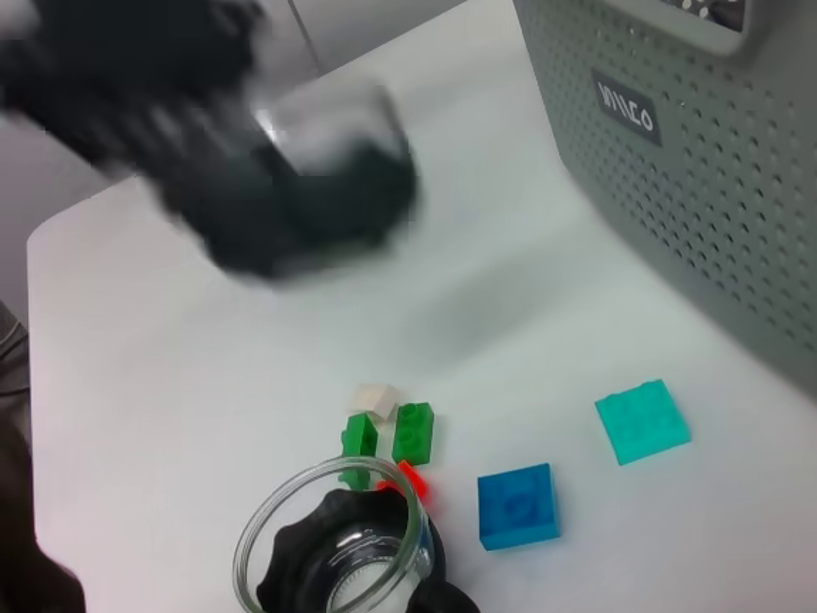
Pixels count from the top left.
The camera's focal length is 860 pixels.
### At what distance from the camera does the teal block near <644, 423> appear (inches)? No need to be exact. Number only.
14

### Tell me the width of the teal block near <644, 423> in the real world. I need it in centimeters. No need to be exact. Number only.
3

